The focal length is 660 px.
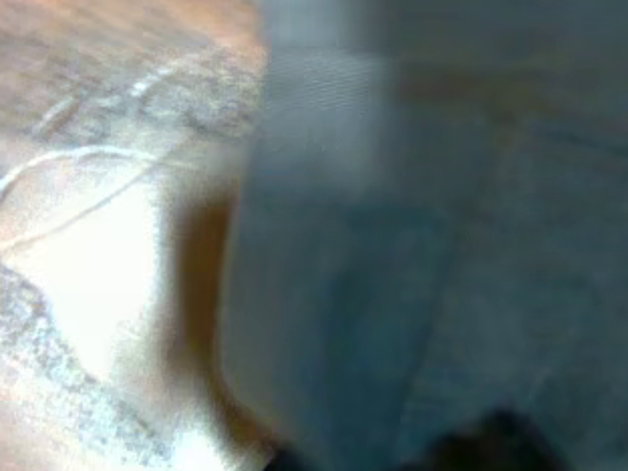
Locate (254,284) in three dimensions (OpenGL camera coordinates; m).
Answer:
(-0.008, -0.007, -0.091)

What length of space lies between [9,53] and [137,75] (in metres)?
0.016

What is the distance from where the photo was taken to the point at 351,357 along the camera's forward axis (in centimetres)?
9.1

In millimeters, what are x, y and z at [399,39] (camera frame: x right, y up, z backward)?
(11, 25, -82)

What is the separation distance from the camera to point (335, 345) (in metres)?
0.091

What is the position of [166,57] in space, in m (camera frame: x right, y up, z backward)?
(-0.018, 0.023, -0.085)

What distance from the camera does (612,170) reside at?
0.082 metres

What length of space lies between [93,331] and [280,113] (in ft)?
0.133

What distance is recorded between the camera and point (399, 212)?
0.086 metres

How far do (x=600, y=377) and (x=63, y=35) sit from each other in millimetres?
85

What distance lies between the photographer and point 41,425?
0.101m

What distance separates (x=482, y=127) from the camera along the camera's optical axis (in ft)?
0.271

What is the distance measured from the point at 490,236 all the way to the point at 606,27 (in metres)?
0.031

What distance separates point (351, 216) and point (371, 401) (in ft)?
0.087

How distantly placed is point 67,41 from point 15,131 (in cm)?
1.4

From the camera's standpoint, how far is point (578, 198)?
84 mm

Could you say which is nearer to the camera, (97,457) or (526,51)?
(526,51)

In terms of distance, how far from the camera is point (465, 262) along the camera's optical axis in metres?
0.087

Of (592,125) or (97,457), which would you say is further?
(97,457)

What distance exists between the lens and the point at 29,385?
0.324 feet
